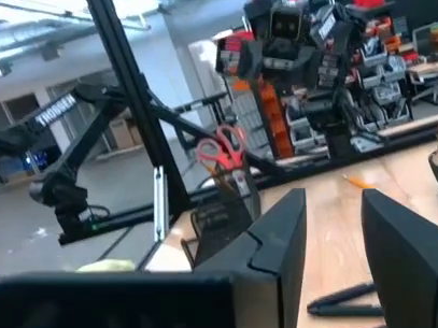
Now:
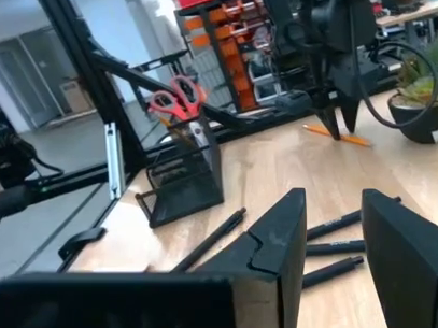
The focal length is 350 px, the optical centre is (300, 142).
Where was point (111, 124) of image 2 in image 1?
[159, 167]
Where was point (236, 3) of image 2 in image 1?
hidden
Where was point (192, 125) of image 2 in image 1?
[235, 173]
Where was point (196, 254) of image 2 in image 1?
hidden
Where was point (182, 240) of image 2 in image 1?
hidden
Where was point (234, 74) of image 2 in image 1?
[271, 117]
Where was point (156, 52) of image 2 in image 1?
[198, 93]
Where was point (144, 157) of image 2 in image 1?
[188, 201]
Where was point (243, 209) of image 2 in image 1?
hidden
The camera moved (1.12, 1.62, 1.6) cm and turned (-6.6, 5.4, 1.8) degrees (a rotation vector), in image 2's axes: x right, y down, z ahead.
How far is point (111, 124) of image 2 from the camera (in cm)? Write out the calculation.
In image 1: (159, 167)
Lens distortion: small
Corrected for the turn = (159, 167) rotated by (6.6, -5.4, -1.8) degrees = (120, 132)
Shift in x = 120 − 111 = 9 px, too small to triangulate
Depth ≈ 65.6 cm
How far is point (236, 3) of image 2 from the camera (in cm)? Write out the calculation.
In image 1: hidden, so can't triangulate
Depth ≈ 230.5 cm
